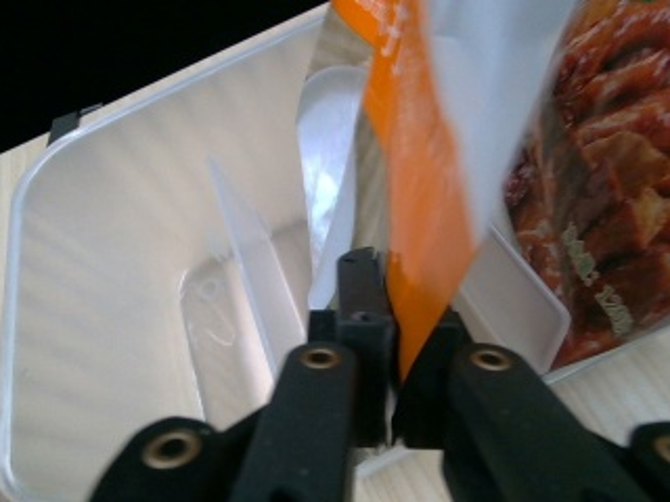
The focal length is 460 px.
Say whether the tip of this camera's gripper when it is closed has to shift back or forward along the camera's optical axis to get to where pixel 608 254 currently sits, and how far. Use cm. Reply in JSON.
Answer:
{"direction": "forward", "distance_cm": 2.1}

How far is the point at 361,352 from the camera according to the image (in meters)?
0.077

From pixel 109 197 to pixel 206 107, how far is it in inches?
2.18

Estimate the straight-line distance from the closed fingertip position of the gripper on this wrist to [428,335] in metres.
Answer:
0.039

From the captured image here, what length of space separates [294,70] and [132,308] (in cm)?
12.1

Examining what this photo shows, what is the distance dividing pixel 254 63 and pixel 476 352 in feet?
0.479

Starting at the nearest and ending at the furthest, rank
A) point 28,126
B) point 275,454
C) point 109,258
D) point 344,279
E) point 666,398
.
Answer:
point 275,454 → point 344,279 → point 666,398 → point 109,258 → point 28,126

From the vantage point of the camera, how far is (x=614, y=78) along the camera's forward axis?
13.9cm

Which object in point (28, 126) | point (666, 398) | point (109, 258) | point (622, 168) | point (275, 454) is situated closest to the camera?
point (275, 454)

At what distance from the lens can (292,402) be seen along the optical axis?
0.200 ft

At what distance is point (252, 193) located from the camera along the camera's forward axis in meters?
0.219

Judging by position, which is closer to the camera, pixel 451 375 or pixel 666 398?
pixel 451 375

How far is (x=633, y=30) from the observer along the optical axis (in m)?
0.135

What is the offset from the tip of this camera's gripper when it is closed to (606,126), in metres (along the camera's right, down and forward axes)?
(0.074, -0.044, 0.026)

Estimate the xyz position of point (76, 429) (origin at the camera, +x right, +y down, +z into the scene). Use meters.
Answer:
(-0.076, 0.053, 0.133)

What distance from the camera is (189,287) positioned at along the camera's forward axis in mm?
235

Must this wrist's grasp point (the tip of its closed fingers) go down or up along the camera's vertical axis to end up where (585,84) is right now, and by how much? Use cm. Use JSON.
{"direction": "up", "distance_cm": 6.3}

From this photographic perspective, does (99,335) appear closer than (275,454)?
No

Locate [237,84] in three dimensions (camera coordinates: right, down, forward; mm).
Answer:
(-38, -66, 179)

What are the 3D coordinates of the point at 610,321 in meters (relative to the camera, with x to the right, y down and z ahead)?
(0.080, 0.020, 0.132)

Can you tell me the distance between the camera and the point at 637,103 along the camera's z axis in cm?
12.7

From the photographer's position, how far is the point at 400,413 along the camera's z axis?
7.8 cm

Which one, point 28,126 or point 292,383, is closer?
point 292,383

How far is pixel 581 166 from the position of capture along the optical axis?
14.9 centimetres

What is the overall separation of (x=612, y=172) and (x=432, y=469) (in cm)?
11.9
